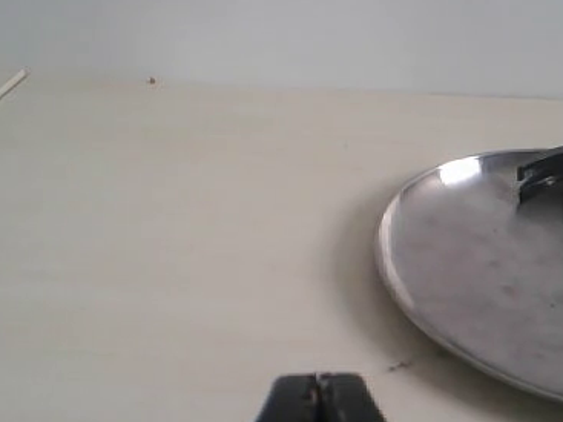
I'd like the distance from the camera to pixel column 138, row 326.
42.2 cm or so.
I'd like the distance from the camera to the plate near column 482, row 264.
45.8 cm or so.
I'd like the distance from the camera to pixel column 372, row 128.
63.3 cm or so.
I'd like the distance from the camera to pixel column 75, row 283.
45.6 cm or so.
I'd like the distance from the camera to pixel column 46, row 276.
46.3 cm or so.
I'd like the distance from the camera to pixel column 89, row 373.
38.9 cm or so.
